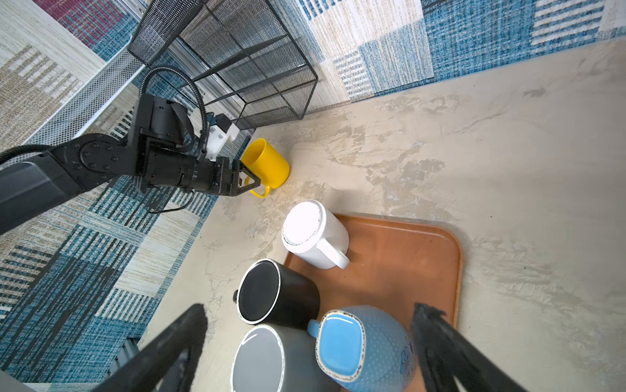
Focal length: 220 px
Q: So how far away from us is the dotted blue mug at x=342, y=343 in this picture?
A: Estimated at 20.0 cm.
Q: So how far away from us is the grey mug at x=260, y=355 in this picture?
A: Estimated at 23.2 cm.
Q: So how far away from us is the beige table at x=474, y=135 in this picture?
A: Estimated at 33.6 cm.
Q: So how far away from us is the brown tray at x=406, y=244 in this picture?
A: Estimated at 31.2 cm.
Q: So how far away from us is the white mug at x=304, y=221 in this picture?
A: Estimated at 33.2 cm.
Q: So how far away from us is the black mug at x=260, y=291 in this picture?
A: Estimated at 29.5 cm.
